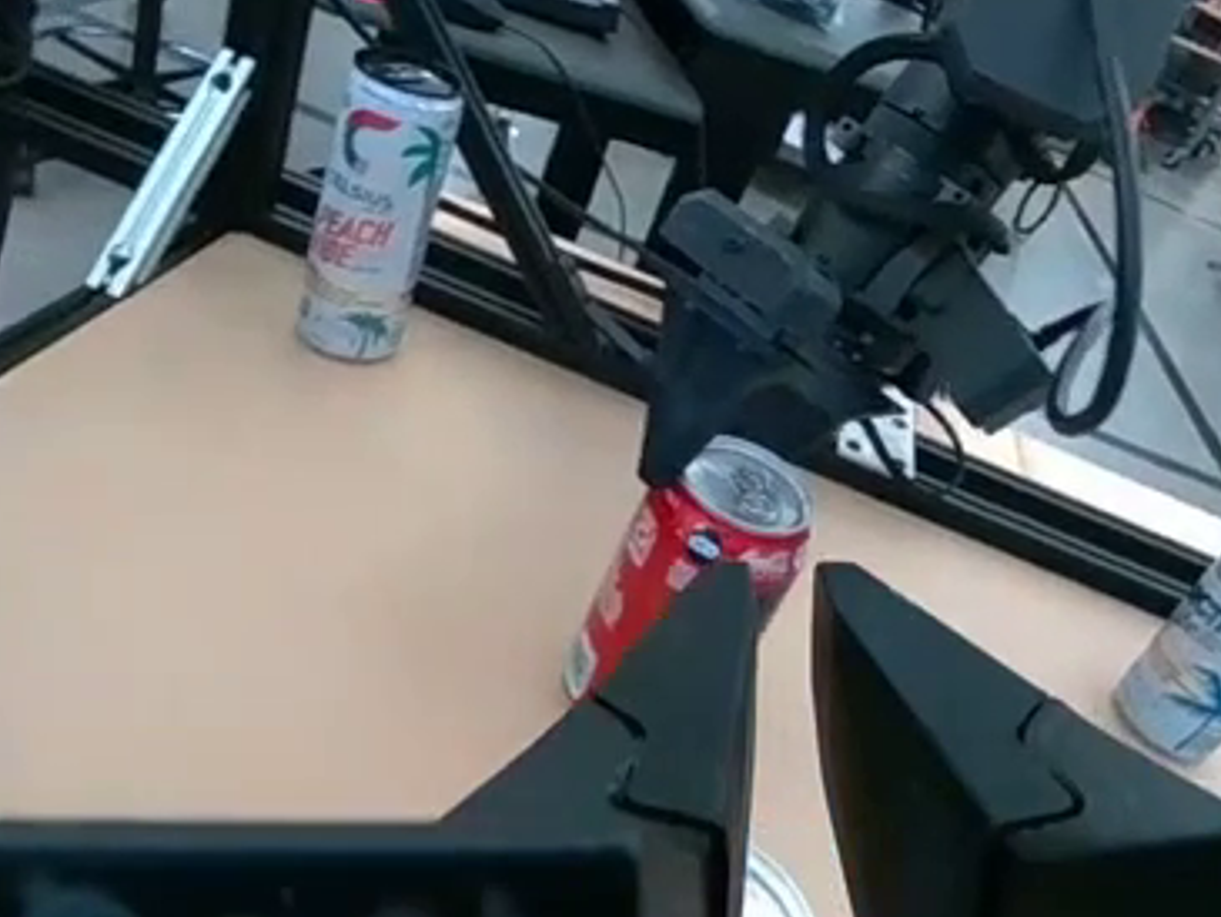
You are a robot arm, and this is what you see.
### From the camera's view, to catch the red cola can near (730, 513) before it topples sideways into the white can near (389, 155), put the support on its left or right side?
left

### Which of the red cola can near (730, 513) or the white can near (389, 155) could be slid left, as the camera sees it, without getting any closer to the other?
the white can

